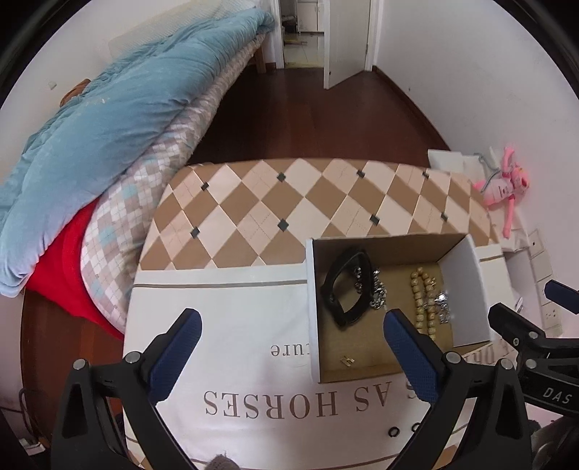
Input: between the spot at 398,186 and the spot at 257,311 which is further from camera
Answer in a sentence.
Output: It would be the spot at 398,186.
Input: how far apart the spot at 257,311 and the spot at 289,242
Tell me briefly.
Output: Close to 9.1 centimeters.
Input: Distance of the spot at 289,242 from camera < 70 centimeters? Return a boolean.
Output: true
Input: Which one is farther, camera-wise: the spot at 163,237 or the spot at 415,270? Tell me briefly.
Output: Probably the spot at 163,237.
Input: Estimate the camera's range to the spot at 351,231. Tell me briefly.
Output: Approximately 27.3 centimeters.
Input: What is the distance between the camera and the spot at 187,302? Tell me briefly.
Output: Around 24.0 centimeters.
